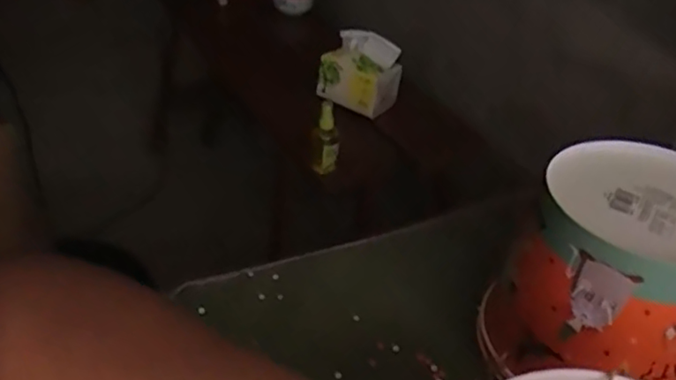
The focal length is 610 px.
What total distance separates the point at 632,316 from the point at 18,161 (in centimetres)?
73.5

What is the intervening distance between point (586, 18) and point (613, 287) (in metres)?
0.855

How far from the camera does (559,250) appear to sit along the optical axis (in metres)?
0.385

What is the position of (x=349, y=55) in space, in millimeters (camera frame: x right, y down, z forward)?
(20, -249, 1138)

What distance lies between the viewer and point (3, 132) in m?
0.744

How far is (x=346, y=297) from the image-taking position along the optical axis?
0.506 m

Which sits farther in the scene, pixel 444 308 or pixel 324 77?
pixel 324 77

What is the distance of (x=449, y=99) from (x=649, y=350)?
111.5cm

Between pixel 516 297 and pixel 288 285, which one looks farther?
pixel 288 285

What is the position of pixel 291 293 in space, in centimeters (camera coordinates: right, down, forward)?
(-3.9, 8.7, 51.5)

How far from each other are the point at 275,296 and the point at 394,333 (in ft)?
0.346

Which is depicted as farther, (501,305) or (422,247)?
(422,247)

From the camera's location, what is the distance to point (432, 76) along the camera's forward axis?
1.476 meters

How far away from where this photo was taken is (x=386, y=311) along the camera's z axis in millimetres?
490

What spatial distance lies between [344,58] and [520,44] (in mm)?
435

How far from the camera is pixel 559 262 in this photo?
1.275 feet

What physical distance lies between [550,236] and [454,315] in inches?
5.30

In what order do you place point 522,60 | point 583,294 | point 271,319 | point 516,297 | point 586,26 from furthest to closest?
1. point 522,60
2. point 586,26
3. point 271,319
4. point 516,297
5. point 583,294

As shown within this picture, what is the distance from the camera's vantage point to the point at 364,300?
0.505 meters

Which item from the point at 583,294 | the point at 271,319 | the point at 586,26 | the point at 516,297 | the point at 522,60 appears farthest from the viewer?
the point at 522,60

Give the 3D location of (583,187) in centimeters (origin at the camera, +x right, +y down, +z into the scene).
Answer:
(16.3, -0.1, 40.8)

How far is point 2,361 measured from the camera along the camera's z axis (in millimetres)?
260

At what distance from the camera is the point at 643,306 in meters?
0.361
